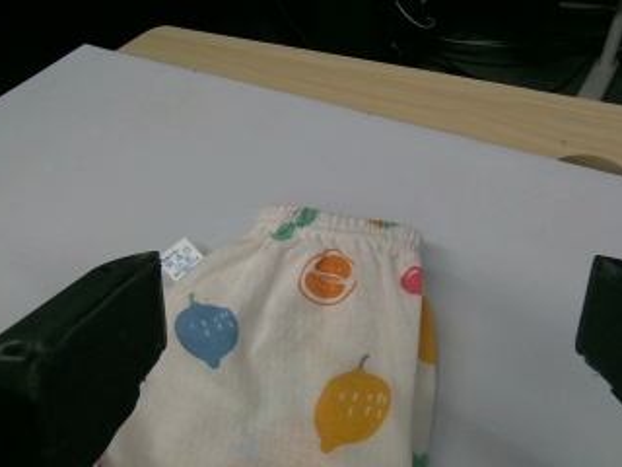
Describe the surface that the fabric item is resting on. It rests on a flat, plain, light grey or white tabletop.
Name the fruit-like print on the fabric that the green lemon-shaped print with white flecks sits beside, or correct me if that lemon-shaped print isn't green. The lemon-shaped print with white flecks is yellow, not green.
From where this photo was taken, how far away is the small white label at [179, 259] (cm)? 24.5 centimeters
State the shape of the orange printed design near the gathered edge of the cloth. Round, like a circle
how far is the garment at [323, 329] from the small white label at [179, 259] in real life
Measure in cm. 10.2 centimeters
